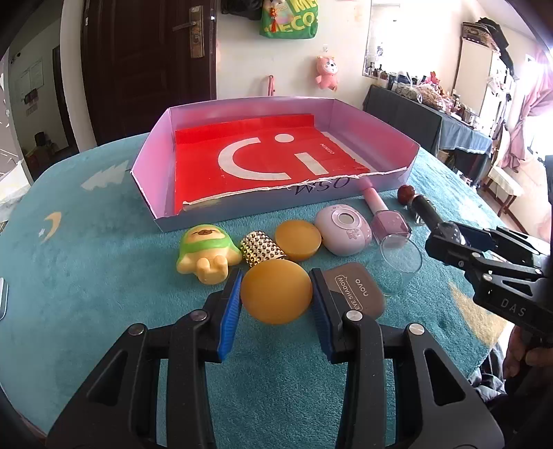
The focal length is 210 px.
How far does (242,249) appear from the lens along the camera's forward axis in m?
0.154

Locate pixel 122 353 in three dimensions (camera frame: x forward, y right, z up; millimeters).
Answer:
(48, -52, -45)

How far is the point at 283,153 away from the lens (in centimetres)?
30.4

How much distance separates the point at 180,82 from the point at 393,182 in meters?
0.966

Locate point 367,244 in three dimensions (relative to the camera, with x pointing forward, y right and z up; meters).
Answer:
(0.168, 0.079, -0.020)

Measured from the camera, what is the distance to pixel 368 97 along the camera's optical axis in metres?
1.292

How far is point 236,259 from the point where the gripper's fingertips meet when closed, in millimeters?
34

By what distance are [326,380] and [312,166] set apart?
0.247m

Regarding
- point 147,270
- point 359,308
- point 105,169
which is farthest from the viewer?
point 105,169

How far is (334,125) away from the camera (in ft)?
1.265

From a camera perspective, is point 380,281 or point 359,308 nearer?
point 359,308

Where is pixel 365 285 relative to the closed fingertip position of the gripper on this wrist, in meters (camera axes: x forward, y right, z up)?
(0.004, 0.063, -0.010)

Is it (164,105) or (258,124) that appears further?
(164,105)

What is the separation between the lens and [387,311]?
136mm

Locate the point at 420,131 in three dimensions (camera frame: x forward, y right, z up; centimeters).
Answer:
(95.2, 85.5, 52.3)

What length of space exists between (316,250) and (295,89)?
1.334m

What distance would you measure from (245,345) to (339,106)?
15.84 inches

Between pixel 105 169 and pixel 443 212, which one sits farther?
pixel 105 169

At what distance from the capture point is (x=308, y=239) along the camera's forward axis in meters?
0.166

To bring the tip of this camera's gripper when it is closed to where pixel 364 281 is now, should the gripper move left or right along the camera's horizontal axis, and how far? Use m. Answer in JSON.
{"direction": "right", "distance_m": 0.064}

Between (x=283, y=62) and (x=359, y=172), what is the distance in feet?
3.854

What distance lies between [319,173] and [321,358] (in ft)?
0.704

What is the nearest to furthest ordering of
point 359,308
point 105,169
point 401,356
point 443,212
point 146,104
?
point 401,356 → point 359,308 → point 443,212 → point 105,169 → point 146,104

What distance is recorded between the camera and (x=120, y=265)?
5.90 inches

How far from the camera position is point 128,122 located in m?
0.853

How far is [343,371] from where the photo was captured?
105 millimetres

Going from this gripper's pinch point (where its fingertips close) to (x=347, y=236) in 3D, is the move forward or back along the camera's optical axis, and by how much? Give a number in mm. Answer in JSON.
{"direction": "forward", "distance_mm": 31}
